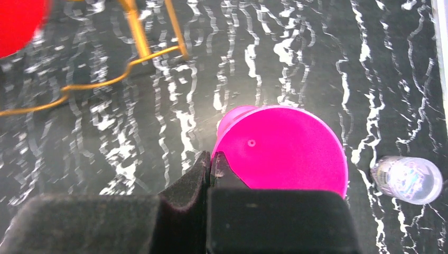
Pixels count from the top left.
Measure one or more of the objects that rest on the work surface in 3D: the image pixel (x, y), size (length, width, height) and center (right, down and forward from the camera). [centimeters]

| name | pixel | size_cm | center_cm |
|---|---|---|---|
| clear plastic jar | [418, 181] | [6.3, 5.7, 5.5] | [24.5, 7.0, 31.4] |

